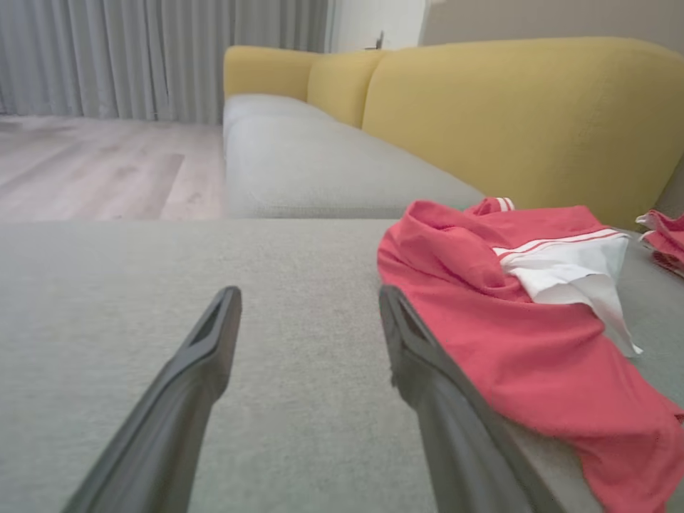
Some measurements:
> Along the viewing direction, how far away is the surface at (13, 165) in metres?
1.63m
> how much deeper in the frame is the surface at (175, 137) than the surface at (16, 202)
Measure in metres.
1.35m
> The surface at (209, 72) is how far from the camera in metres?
3.23m
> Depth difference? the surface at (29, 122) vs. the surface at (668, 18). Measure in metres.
1.82m
